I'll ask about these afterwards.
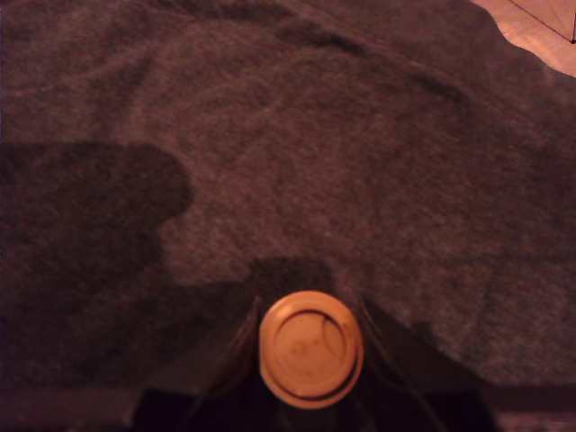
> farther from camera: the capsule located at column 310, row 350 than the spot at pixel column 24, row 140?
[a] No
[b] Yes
a
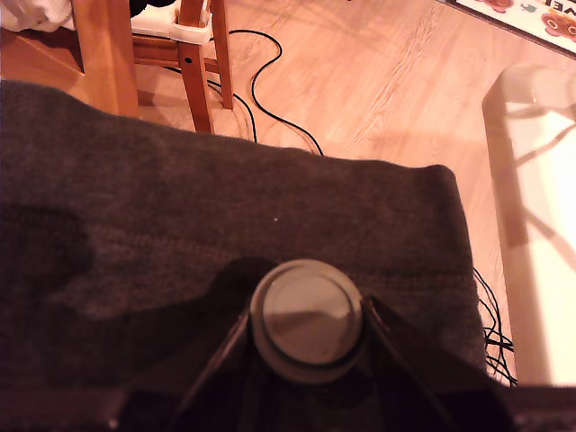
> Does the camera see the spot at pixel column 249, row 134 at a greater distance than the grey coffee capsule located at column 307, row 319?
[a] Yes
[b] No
a
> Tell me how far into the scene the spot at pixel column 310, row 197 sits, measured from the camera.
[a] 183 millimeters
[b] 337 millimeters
a
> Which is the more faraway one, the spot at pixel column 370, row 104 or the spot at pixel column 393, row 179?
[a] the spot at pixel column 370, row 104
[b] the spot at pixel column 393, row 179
a
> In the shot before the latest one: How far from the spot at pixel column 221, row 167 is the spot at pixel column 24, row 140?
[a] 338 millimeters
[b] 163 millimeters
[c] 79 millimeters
c
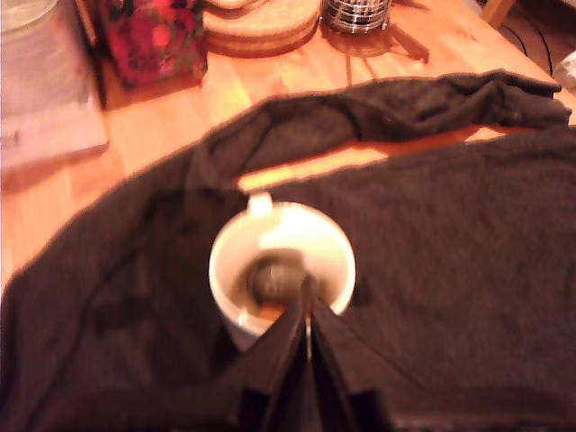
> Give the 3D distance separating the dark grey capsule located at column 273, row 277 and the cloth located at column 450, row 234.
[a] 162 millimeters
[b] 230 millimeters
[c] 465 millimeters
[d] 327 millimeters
a
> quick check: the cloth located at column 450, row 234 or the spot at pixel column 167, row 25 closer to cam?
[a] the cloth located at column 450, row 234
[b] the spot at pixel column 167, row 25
a
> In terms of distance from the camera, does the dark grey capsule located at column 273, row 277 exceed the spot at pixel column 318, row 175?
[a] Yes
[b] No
b
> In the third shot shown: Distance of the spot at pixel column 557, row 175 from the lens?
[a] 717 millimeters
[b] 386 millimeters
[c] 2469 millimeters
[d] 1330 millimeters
b
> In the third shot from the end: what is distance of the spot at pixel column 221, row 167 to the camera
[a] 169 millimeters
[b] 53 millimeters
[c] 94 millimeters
a
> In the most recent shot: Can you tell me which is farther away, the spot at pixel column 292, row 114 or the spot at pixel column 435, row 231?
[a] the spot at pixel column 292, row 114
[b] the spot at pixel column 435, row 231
a
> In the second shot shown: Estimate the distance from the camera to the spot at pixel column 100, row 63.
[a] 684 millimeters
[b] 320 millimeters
b
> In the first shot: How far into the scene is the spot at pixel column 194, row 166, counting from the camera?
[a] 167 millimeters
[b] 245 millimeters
a
